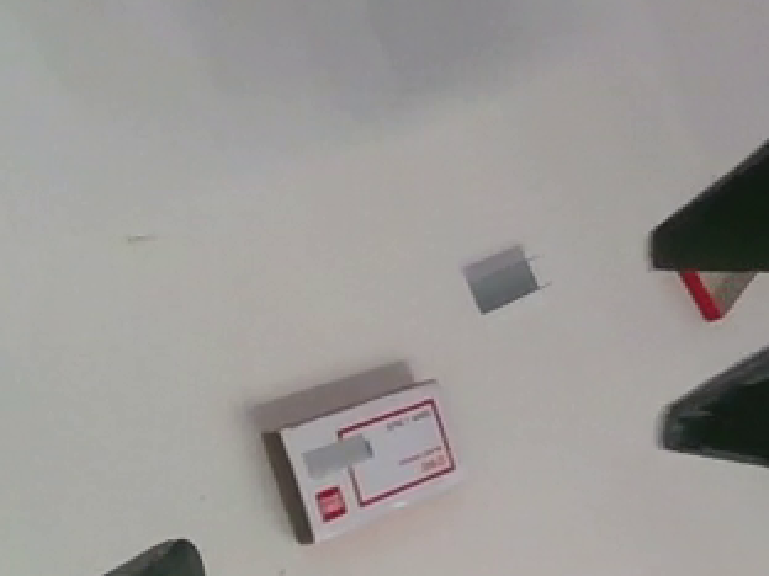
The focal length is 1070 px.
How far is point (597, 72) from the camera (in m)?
0.49
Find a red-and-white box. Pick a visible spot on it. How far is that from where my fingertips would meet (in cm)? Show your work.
Where the fingertips would meet: at (516, 563), depth ≈ 14.9 cm
Red-and-white box: at (366, 456), depth ≈ 35.8 cm
Forward = object depth - fingertip depth = 35.8 - 14.9 = 20.9 cm
Right of the fingertips ≈ -5.3 cm
Down from the fingertips ≈ -1.2 cm
Straight-line distance = √(forward² + right² + down²) = √(20.9² + (-5.3)² + (-1.2)²) = 21.6 cm
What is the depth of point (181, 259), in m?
0.34
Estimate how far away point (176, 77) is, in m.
0.35
